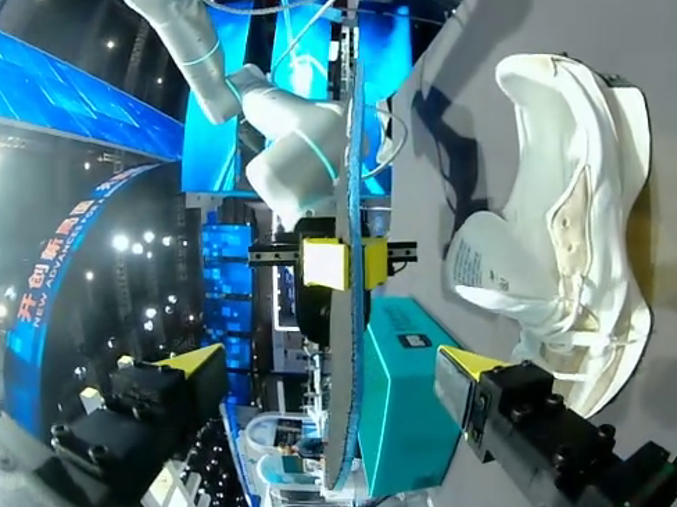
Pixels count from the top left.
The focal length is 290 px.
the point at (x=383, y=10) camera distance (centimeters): 185.2
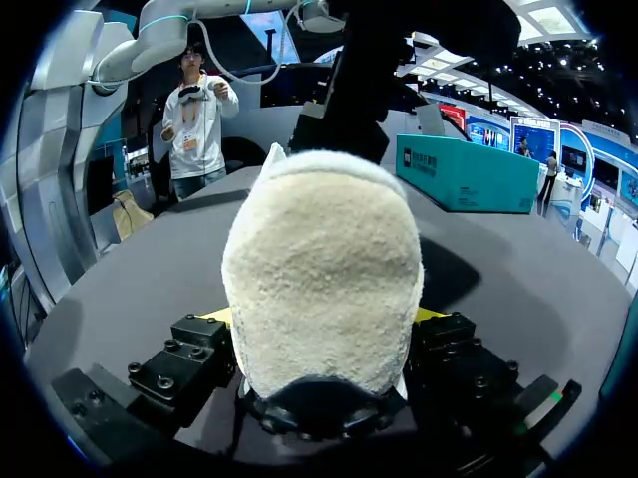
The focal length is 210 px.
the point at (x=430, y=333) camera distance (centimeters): 6.9
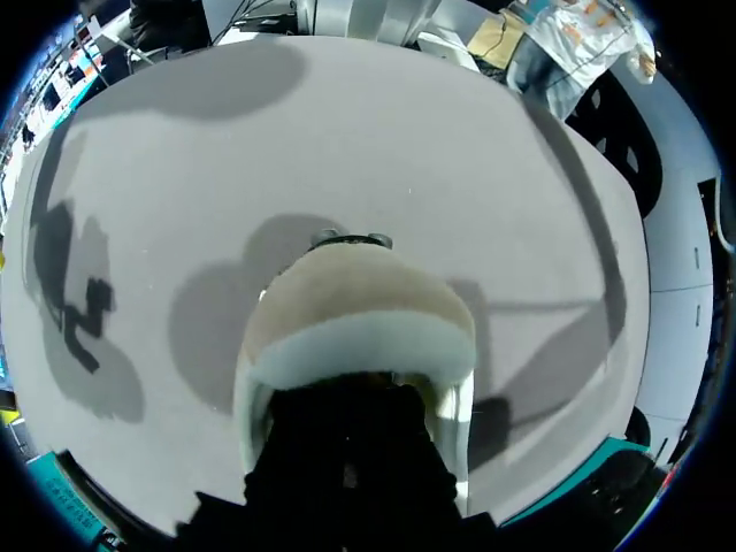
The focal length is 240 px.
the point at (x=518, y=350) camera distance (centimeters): 17.1
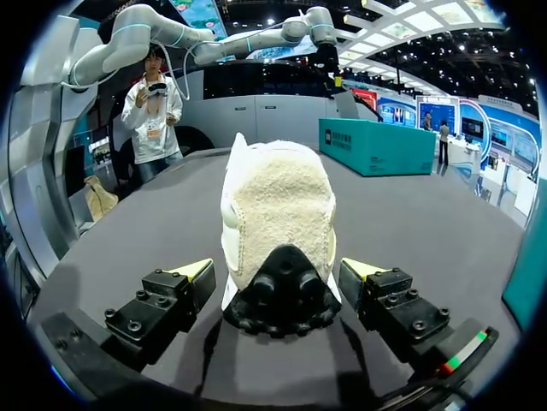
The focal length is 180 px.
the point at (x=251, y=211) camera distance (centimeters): 8.1
